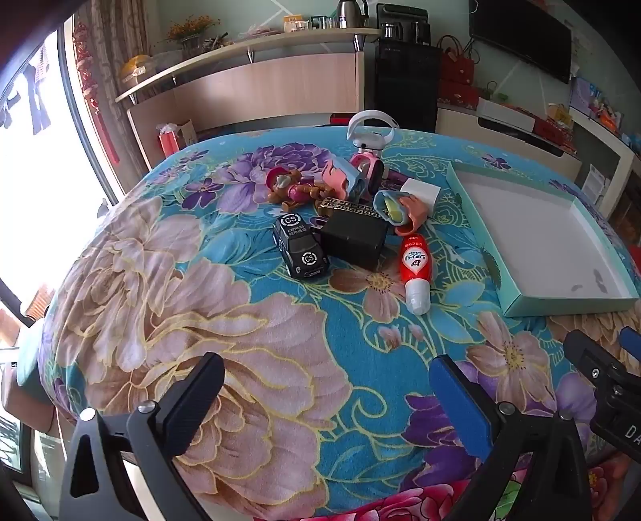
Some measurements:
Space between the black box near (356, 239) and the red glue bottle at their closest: 1.6cm
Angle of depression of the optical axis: 48 deg
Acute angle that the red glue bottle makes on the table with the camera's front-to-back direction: 8 deg
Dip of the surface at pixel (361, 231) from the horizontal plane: 1 deg
